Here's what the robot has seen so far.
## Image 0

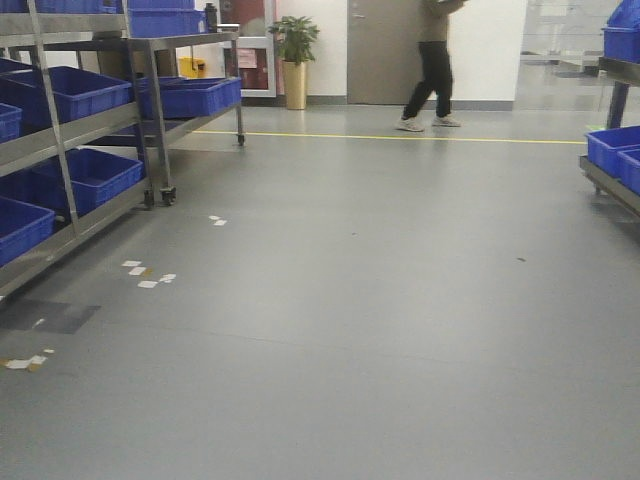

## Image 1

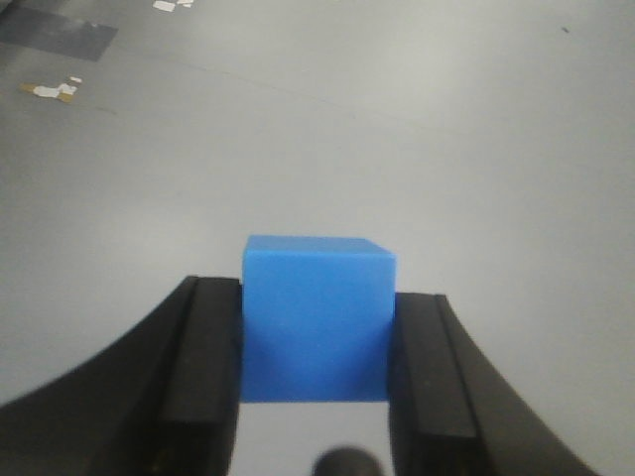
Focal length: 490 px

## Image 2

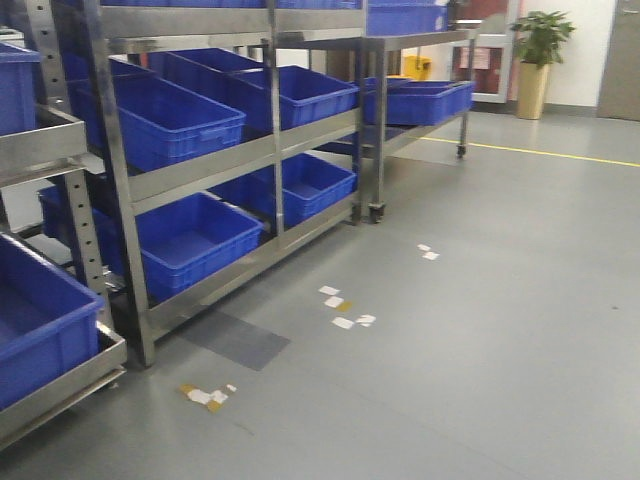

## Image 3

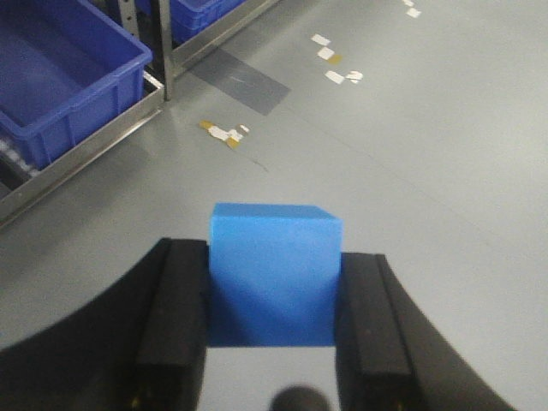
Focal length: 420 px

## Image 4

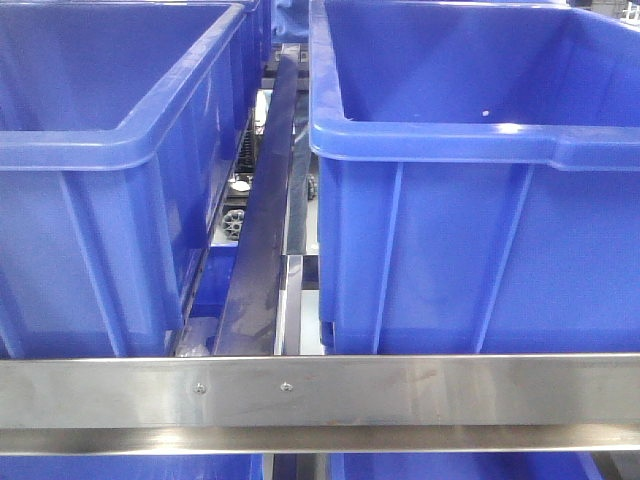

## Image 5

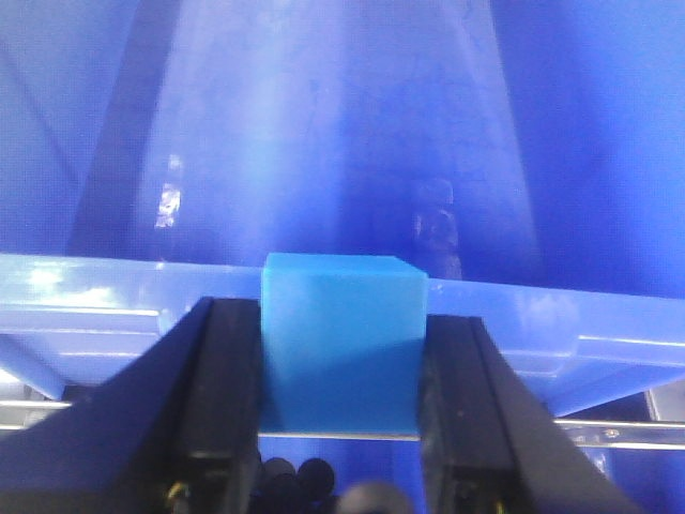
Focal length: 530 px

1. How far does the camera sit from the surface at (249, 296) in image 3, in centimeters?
10.4
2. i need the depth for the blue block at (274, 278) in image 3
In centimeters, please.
10.3
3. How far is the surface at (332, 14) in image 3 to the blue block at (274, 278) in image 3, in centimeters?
205.6
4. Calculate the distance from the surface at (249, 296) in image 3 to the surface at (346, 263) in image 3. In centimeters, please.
2.6
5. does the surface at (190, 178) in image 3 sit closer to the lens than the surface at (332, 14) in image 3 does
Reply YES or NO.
YES.
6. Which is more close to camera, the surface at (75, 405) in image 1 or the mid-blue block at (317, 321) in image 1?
surface at (75, 405) in image 1
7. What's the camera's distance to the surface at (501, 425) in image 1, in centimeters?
7.2
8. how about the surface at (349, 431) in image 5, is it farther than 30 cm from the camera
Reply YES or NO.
NO.
